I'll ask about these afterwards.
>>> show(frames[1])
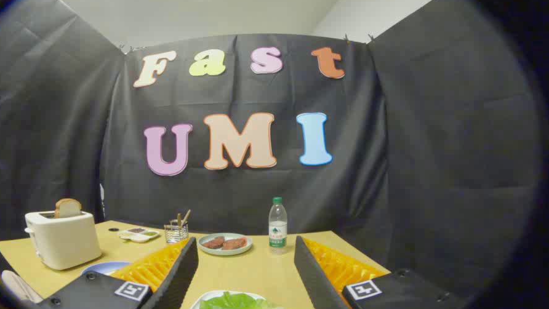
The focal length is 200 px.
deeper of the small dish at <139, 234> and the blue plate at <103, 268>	The small dish
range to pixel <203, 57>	44.1 inches
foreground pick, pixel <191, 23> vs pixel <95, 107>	Pixel <95, 107>
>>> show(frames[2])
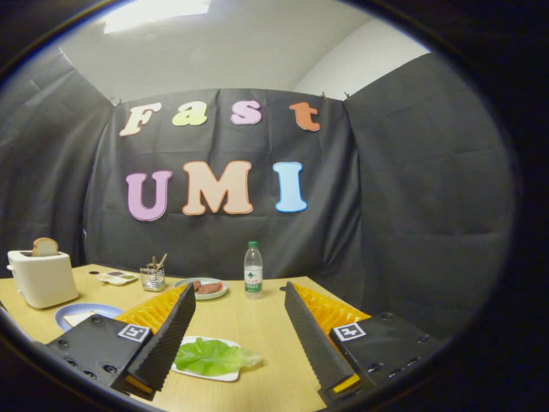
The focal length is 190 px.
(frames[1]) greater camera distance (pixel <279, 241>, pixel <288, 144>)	Pixel <288, 144>
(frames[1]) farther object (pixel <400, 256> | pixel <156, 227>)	Pixel <156, 227>
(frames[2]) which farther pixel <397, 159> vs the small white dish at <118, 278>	Pixel <397, 159>
